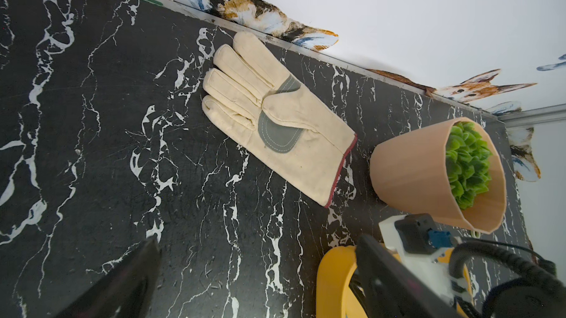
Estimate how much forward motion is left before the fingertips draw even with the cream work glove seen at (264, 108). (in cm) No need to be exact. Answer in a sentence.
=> Moving straight along its axis, the tool tip reaches the level of the cream work glove after 21cm.
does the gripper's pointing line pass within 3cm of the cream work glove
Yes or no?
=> Yes
